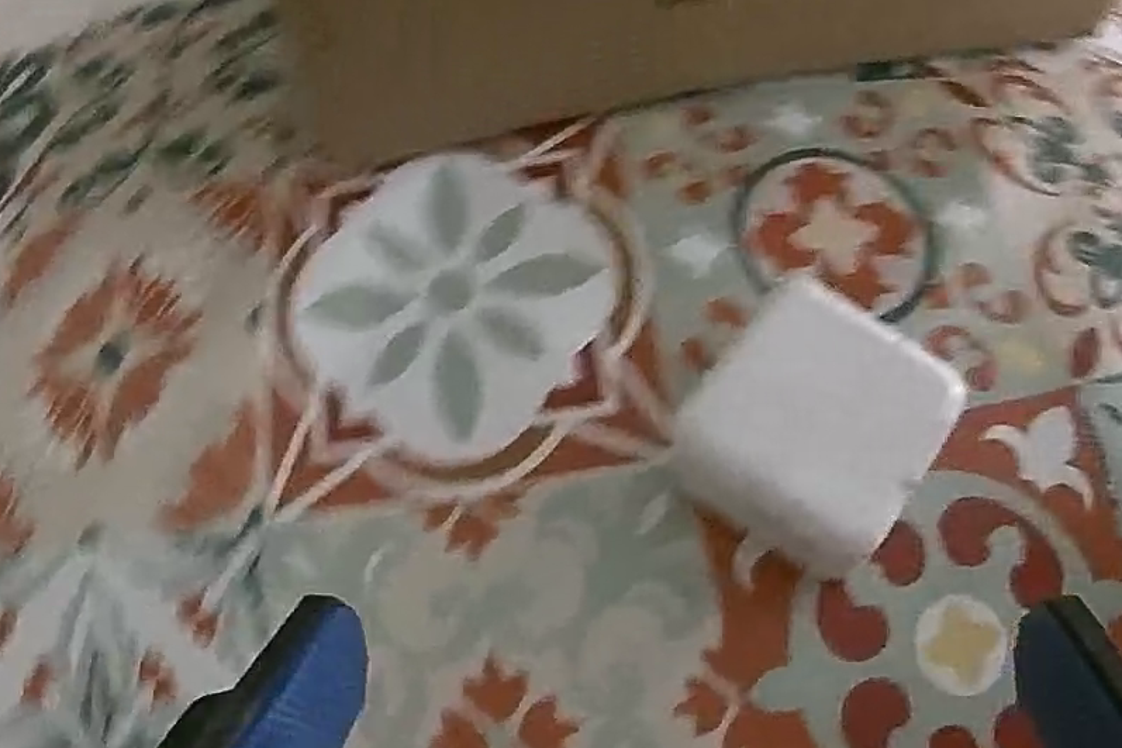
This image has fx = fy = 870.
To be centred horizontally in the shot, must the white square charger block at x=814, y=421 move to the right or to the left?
Left.
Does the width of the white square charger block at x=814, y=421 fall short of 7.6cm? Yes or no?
Yes.
